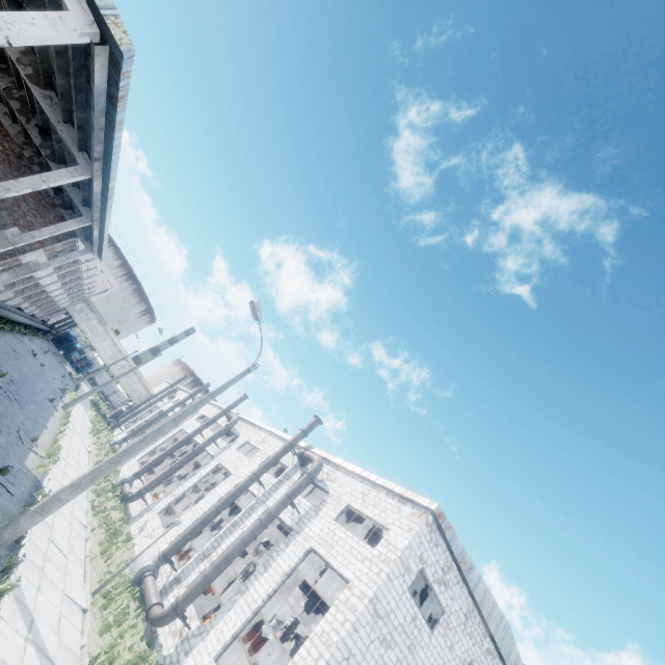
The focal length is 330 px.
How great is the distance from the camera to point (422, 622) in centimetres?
1370

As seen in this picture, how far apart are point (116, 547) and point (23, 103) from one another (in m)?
22.4

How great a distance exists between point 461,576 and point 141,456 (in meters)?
32.6

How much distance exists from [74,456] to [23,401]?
4975 mm

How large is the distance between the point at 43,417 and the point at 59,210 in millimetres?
13900

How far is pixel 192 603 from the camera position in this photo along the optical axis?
15500 millimetres

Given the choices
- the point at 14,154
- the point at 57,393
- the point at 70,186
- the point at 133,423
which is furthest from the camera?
the point at 133,423

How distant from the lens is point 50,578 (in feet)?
34.3

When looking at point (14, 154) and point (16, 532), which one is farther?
point (14, 154)

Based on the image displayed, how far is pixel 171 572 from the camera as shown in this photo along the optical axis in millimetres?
17703

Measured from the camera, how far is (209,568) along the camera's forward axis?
49.3ft

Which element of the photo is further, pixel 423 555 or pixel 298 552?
pixel 298 552

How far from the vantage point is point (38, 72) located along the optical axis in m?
11.7

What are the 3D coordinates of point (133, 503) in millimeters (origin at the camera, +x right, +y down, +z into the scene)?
(-15802, 13574, 26406)

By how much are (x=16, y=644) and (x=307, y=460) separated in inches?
526

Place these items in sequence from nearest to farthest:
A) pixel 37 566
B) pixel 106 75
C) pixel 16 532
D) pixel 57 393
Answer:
pixel 106 75 → pixel 16 532 → pixel 37 566 → pixel 57 393

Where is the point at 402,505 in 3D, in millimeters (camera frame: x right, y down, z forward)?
(3182, 7849, 15086)

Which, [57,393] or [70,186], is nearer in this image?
[70,186]

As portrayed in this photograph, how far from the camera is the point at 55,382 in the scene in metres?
34.2

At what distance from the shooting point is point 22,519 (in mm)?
9523

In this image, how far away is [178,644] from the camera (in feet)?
45.2

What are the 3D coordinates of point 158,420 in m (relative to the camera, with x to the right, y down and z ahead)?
(-23.01, 11.61, 43.97)

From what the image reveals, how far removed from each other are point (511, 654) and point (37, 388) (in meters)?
35.3
